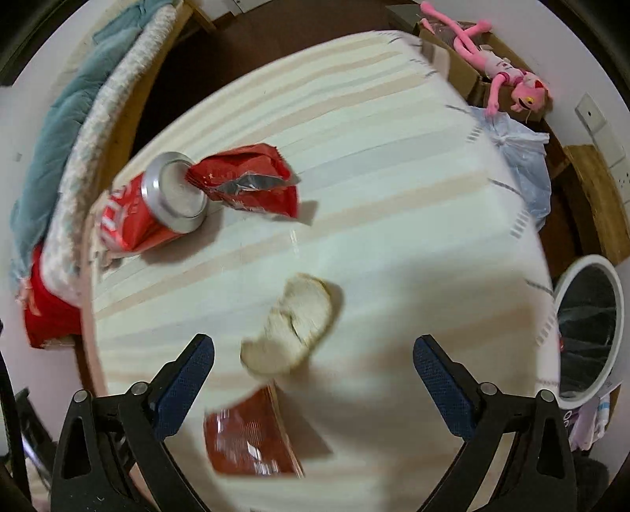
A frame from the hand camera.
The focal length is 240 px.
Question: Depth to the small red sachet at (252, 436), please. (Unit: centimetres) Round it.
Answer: It's 12 cm away.

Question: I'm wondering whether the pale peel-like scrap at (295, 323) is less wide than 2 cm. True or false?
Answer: False

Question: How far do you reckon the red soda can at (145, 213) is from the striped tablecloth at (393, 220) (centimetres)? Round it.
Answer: Estimated: 16 cm.

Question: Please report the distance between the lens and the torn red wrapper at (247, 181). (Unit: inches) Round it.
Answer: Approximately 5 in.

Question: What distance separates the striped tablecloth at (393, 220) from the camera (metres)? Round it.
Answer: Approximately 0.13 m.

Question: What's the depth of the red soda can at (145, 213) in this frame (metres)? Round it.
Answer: Approximately 0.13 m.

